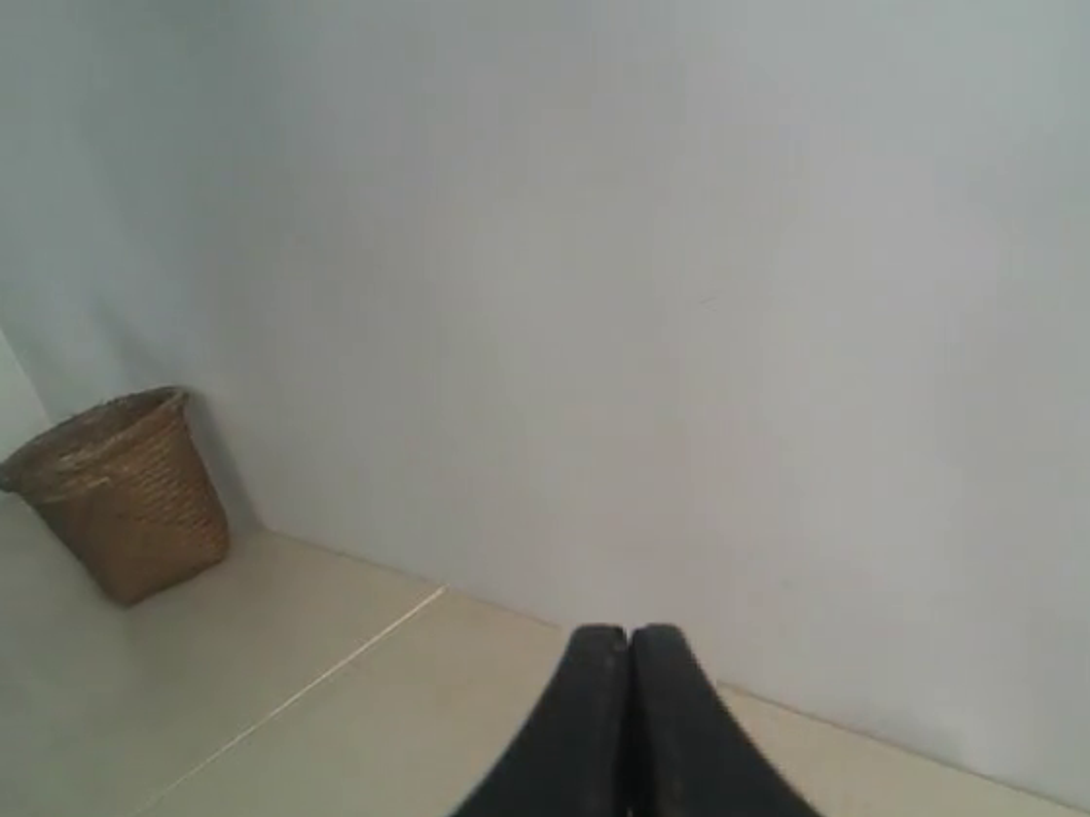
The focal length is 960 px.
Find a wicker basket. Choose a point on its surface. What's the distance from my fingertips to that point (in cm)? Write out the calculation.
Where the fingertips would meet: at (632, 698), depth ≈ 12.0 cm
Wicker basket: at (123, 493), depth ≈ 97.3 cm
Forward = object depth - fingertip depth = 97.3 - 12.0 = 85.3 cm
Right of the fingertips ≈ -50.1 cm
Down from the fingertips ≈ 3.1 cm
Distance = sqrt(forward^2 + right^2 + down^2) = sqrt(85.3^2 + (-50.1)^2 + 3.1^2) = 99.0 cm
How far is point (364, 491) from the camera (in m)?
0.950
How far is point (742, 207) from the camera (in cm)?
54.0
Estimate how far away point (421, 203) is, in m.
0.690
